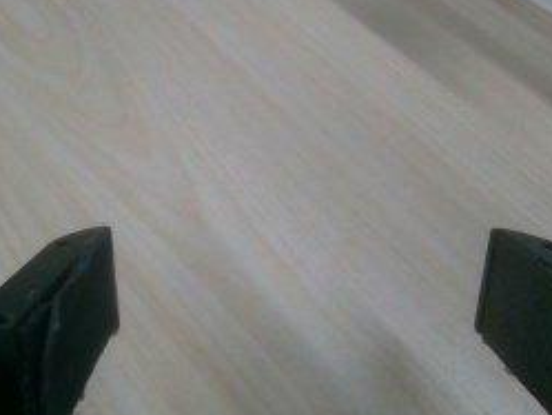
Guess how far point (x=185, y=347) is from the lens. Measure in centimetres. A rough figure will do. 13 centimetres
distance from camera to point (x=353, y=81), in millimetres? 171 millimetres
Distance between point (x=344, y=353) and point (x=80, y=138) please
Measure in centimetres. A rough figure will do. 11 centimetres
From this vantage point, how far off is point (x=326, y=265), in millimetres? 140 millimetres
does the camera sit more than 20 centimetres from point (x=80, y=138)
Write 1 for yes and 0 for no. 0
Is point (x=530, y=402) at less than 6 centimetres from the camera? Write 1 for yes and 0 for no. 0
